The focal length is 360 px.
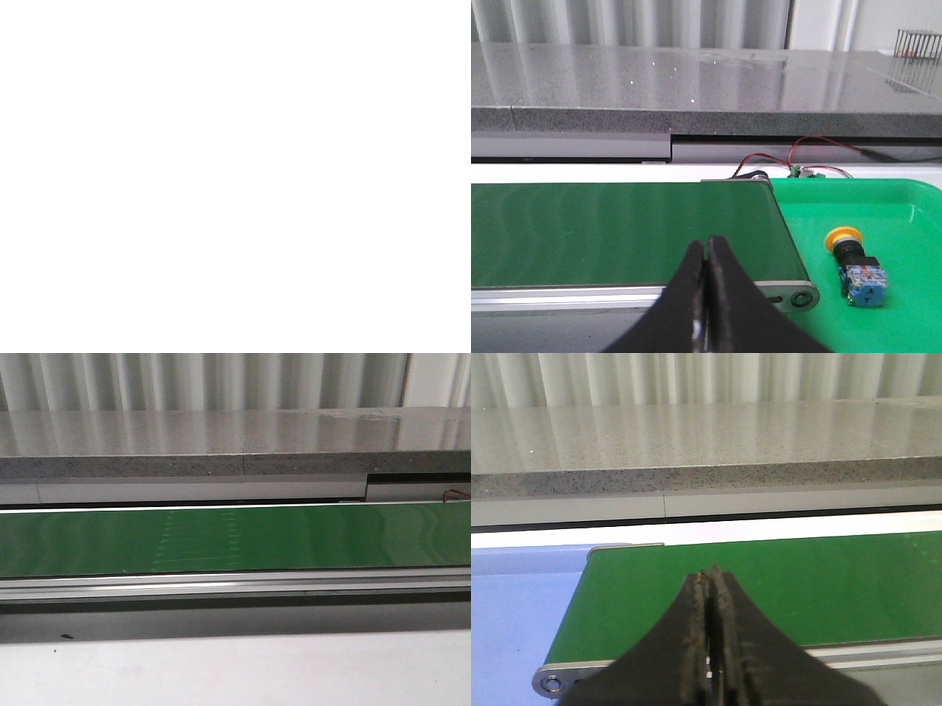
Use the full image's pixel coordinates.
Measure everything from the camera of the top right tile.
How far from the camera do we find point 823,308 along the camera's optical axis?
0.328 m

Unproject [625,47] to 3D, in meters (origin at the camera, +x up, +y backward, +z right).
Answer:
(0.349, -1.055, -0.227)

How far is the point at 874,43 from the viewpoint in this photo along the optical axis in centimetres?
113.5

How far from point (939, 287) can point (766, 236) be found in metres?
0.186

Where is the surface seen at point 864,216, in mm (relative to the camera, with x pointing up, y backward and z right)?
(-60, -460, 202)

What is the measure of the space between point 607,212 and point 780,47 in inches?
37.78

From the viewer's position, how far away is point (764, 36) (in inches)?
44.09

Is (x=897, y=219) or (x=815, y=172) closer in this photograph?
(x=897, y=219)

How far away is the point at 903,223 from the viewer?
1.460 ft

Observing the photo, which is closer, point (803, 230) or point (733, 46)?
point (803, 230)

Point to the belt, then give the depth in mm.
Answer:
[618, 231], 314 mm

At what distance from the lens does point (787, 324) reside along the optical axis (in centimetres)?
6.8

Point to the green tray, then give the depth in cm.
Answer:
(906,220), 45.3 cm

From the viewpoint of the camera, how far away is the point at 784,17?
3.602 feet

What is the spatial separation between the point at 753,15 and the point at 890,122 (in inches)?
26.50

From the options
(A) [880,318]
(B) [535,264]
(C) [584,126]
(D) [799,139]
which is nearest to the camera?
(B) [535,264]

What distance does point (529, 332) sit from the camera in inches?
10.69

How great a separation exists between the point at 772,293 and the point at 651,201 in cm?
15.0

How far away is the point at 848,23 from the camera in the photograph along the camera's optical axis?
3.611 feet
